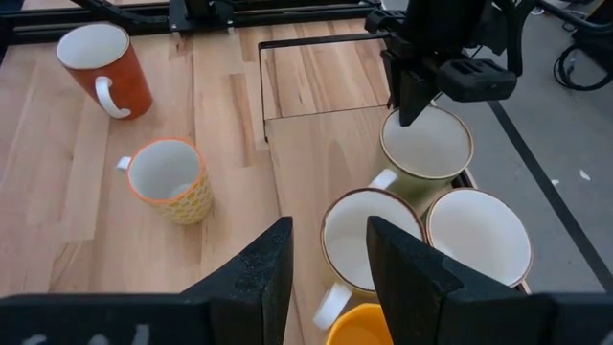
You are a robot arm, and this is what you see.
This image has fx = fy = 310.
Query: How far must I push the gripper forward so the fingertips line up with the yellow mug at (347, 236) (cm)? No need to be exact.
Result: ~14 cm
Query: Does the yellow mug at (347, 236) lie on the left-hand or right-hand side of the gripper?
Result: right
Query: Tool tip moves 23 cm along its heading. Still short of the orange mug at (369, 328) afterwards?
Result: no
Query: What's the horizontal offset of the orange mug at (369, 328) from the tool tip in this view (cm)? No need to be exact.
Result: right 6 cm
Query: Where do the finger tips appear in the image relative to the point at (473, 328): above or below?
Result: above
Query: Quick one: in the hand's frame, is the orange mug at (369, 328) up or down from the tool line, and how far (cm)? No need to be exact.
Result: down 21 cm
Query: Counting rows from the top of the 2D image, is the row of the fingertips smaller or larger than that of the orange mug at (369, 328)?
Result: smaller
